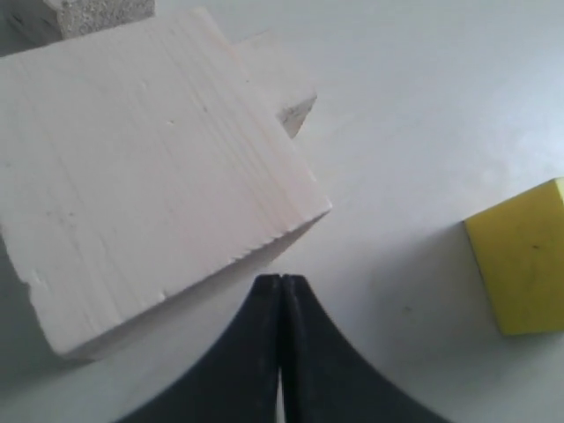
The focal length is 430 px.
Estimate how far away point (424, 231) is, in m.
0.22
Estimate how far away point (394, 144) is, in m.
0.24
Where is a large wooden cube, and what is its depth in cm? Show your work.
Position in the image: (151, 168)
Endpoints: (61, 42), (195, 283)
Size in pixels = sqrt((195 - 61)^2 + (283 - 42)^2) = 276 px
True size: about 7.8 cm
Distance = focal length * true size / size in pixels = 430 * 7.8 / 276 = 12.2 cm
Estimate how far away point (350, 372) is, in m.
0.07
